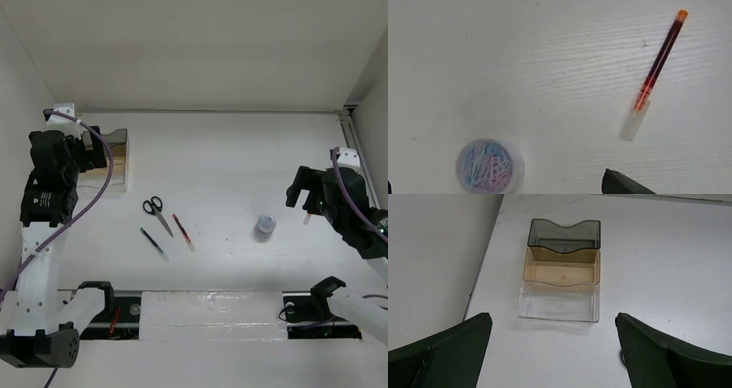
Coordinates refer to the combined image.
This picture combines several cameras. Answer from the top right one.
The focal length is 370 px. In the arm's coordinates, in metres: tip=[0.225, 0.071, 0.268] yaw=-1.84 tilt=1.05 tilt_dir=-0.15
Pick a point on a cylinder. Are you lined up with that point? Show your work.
Cylinder: pixel (495, 176)
Going straight down, the gripper lands at: (553, 188)
Gap right in the image ≈ -0.049 m
Gap up in the image ≈ 0.011 m
Image right, in the arm's axes = (cos(yaw), sin(yaw)) = (cos(-1.84), sin(-1.84)) = (-0.266, -0.964)
Image up, in the arm's axes = (-sin(yaw), cos(yaw)) = (0.964, -0.266)
Move = gap right * image right + gap up * image up = -0.049 * (-0.266, -0.964) + 0.011 * (0.964, -0.266) = (0.024, 0.044) m
Goal = tip + move = (0.225, 0.071) + (0.024, 0.044) = (0.249, 0.115) m
Distance to move = sqrt(0.024^2 + 0.044^2) = 0.050 m
Lined up (within 0.02 m)? 0.050 >= 0.02, so no
